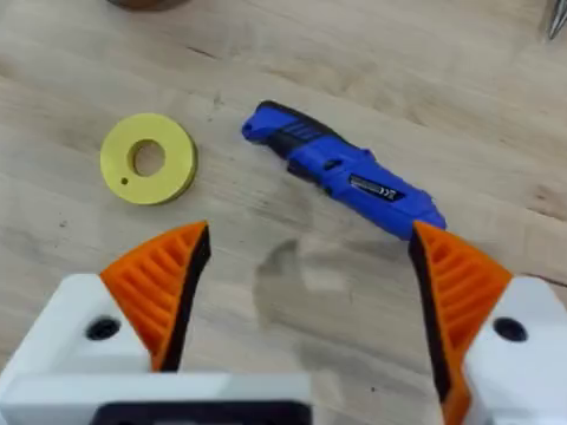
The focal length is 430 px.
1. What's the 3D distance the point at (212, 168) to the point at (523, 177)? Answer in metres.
0.311 metres
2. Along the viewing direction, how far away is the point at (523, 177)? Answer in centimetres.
42.3 centimetres
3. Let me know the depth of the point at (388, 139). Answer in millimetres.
430 millimetres
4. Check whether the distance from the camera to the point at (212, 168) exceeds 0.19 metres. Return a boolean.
True
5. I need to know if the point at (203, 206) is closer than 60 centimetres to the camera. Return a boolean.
True
